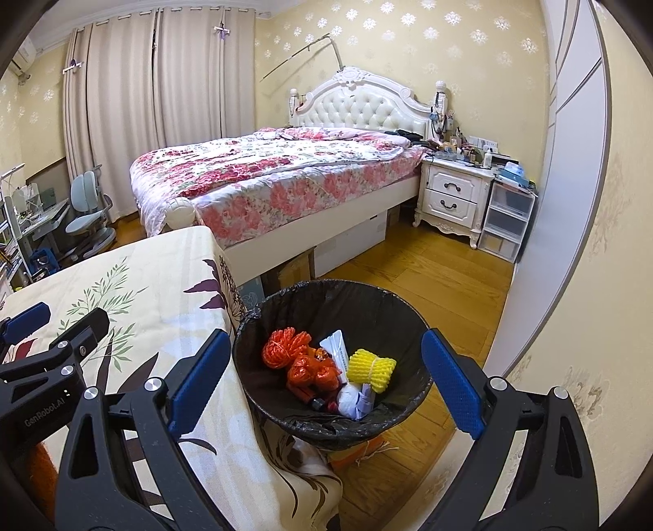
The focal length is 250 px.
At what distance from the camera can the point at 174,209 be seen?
1.919ft

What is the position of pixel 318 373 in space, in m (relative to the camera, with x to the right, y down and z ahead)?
(-0.012, 0.155, 0.334)

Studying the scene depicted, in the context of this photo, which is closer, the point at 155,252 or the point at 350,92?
the point at 155,252

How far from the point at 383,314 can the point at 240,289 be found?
728mm

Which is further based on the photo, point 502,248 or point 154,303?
point 502,248

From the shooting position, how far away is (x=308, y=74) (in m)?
2.335

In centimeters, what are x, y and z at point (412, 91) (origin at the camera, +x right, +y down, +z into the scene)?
(73.6, -149.1, 171.1)

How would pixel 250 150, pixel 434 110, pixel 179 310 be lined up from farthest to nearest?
pixel 434 110 → pixel 250 150 → pixel 179 310

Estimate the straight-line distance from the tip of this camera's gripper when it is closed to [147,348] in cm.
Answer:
22.2

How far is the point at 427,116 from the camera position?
1.710m

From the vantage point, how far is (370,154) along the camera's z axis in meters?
1.273

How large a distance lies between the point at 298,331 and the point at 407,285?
991mm

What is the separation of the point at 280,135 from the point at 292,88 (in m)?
1.130

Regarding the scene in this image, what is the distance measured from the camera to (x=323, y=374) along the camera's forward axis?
0.333m

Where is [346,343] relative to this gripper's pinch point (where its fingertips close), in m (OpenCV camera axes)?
(0.031, 0.097, 0.277)

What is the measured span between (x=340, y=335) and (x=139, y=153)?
2.937 meters

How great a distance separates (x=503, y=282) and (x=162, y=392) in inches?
65.80

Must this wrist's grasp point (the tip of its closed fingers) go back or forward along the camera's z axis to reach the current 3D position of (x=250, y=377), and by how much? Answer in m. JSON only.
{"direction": "forward", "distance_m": 0.159}

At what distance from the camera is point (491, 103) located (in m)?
1.346

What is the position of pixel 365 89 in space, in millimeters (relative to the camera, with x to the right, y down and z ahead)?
(361, -1646, 1948)

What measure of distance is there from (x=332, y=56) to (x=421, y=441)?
10.324 feet

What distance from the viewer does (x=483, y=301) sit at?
1.148m

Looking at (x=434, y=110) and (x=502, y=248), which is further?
(x=434, y=110)

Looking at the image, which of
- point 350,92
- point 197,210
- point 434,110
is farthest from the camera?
point 350,92

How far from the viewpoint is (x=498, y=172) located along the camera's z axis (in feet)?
4.309

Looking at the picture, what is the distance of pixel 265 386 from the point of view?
30.6 centimetres

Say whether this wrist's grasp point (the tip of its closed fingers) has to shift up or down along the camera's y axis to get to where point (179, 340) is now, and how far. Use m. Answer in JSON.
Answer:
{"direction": "down", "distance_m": 0.046}
